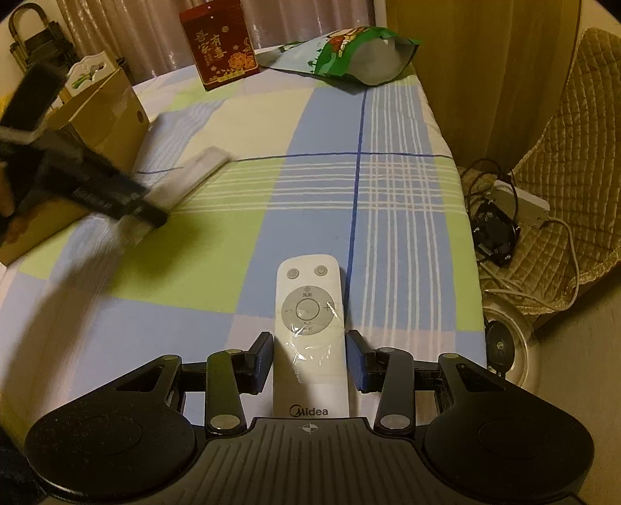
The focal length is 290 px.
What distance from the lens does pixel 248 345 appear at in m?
0.185

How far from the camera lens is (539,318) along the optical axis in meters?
0.484

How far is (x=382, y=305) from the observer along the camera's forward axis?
0.184 metres

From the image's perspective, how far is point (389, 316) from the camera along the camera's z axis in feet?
0.587

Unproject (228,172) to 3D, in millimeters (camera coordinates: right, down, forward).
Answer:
(-87, -102, 288)

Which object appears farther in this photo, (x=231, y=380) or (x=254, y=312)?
(x=254, y=312)

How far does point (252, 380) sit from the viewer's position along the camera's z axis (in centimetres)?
9.8

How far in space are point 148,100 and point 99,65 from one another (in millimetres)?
942

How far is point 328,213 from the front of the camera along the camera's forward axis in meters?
0.233

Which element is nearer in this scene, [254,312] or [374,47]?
[254,312]

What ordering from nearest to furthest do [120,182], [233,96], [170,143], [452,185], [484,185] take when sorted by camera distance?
1. [120,182]
2. [452,185]
3. [170,143]
4. [233,96]
5. [484,185]

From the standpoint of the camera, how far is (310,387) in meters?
0.129

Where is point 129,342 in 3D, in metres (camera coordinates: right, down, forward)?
(-0.147, 0.061, 0.199)

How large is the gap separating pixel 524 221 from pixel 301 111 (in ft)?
1.892

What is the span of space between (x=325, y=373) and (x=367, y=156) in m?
0.212

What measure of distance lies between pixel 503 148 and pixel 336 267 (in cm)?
83.0

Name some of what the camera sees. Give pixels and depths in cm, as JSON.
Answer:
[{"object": "tablecloth", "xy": [233, 218], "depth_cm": 24.9}]

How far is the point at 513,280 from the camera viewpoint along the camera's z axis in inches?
19.69
